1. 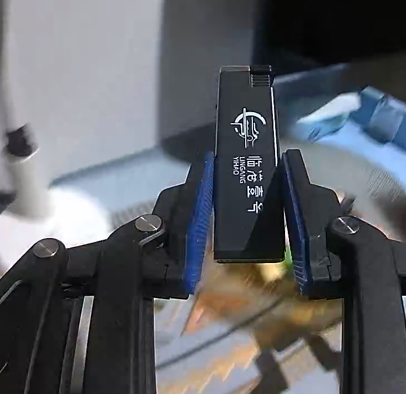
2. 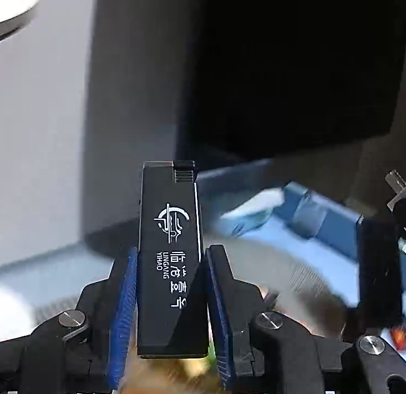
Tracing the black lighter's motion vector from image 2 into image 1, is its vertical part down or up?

up

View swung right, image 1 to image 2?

yes

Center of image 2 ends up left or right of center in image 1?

right

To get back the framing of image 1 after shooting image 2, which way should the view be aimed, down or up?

down

